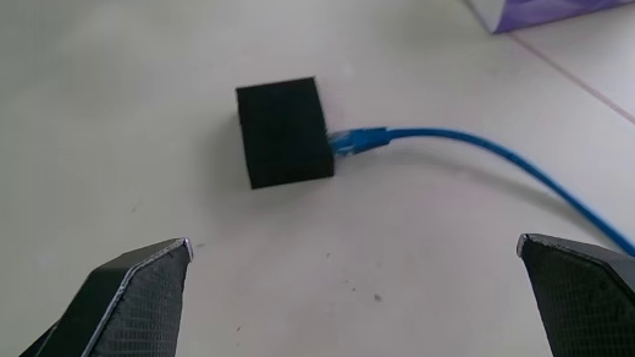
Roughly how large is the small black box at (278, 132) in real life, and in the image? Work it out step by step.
Physical size ≈ 4.2 cm
Edge pixels: (243, 138), (325, 126)
Size in pixels = √((325 - 243)² + (138 - 126)²) = 83 px
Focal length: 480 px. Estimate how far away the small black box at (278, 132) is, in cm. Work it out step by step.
Depth = focal length × physical size / size in pixels = 480 × 4.2 / 83 = 24.3 cm
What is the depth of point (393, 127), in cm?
26.7
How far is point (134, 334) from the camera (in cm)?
7.1
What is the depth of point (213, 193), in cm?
24.6
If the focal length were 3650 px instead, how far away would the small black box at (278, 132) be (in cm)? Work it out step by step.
Depth = focal length × physical size / size in pixels = 3650 × 4.2 / 83 = 184.7 cm
